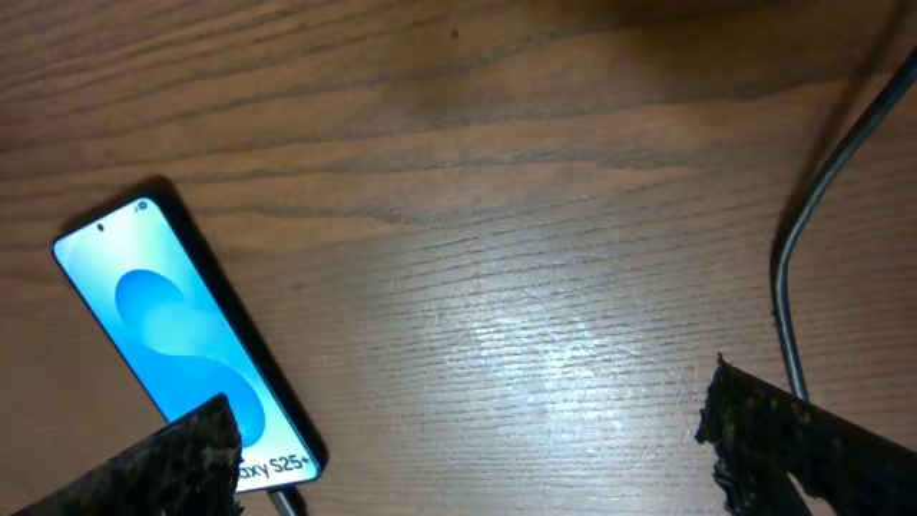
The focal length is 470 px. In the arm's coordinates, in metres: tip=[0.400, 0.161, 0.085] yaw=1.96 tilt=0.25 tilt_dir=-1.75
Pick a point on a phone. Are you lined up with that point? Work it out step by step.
Phone: at (135, 258)
Going straight down, the gripper lands at: (505, 275)
Error right in the picture ~ -0.163 m
Error up in the picture ~ 0.000 m
Picture right, in the arm's axes = (cos(yaw), sin(yaw)) = (cos(1.96), sin(1.96)) = (-0.379, 0.925)
Picture up, in the arm's axes = (-sin(yaw), cos(yaw)) = (-0.925, -0.379)
Move = error right * picture right + error up * picture up = -0.163 * (-0.379, 0.925) + 0.000 * (-0.925, -0.379) = (0.062, -0.151) m
Goal = tip + move = (0.400, 0.161) + (0.062, -0.151) = (0.462, 0.010) m
Length of the move = sqrt(0.062**2 + (-0.151)**2) = 0.163 m
Lined up (within 0.02 m)? 0.163 >= 0.02, so no
